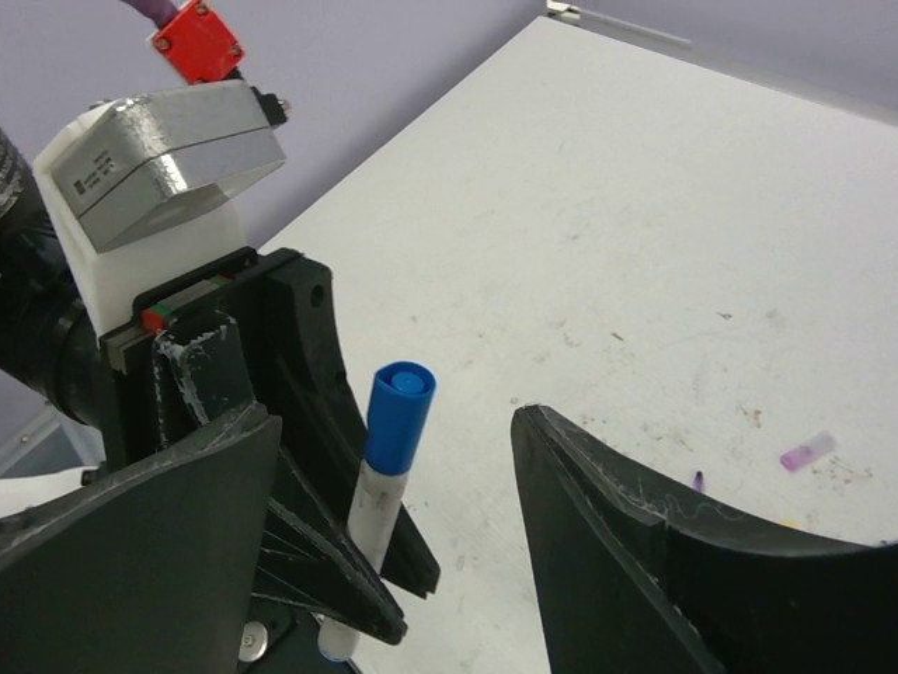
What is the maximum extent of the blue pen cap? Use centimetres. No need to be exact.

3

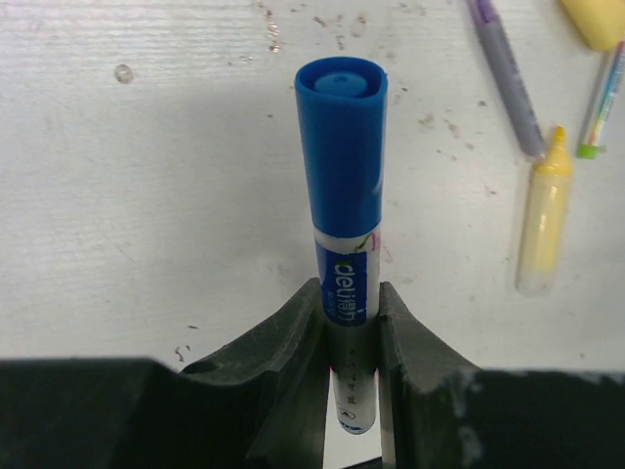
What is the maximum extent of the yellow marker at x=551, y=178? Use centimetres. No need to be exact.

10

